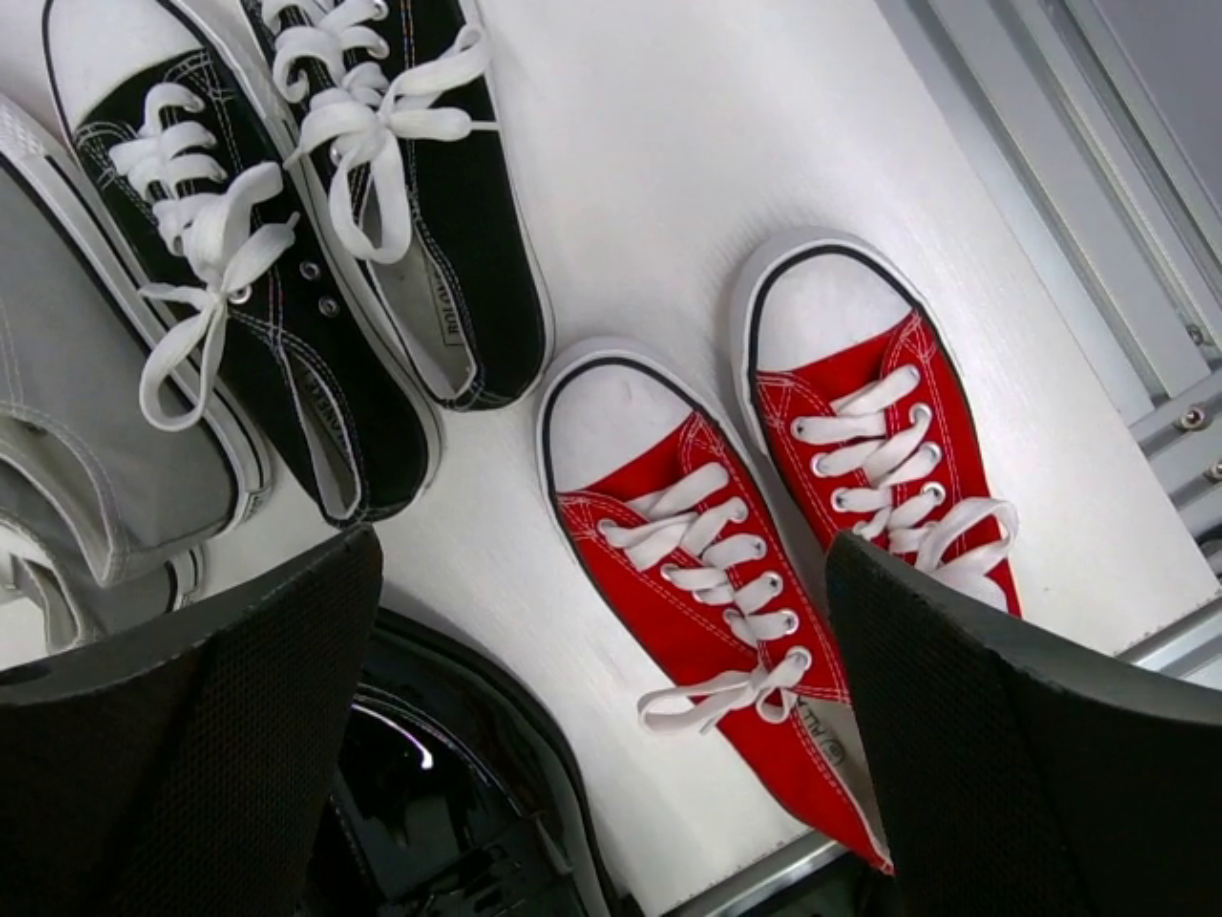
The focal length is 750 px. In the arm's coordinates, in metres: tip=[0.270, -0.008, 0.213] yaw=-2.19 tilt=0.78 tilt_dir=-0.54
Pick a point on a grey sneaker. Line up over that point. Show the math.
Grey sneaker: pixel (79, 440)
Going straight down, the gripper lands at: (636, 464)
Gap right in the picture ≈ -0.213 m
Gap up in the picture ≈ 0.011 m
Picture right, in the arm's axes = (cos(yaw), sin(yaw)) = (cos(-2.19), sin(-2.19)) = (-0.580, -0.814)
Picture up, in the arm's axes = (-sin(yaw), cos(yaw)) = (0.814, -0.580)
Move = gap right × picture right + gap up × picture up = -0.213 × (-0.580, -0.814) + 0.011 × (0.814, -0.580) = (0.132, 0.167) m
New position = tip + move = (0.270, -0.008) + (0.132, 0.167) = (0.402, 0.159) m
Length of the move = √(0.132² + 0.167²) = 0.213 m
Lined up before the move (within 0.02 m)? 0.213 ≥ 0.02, so no
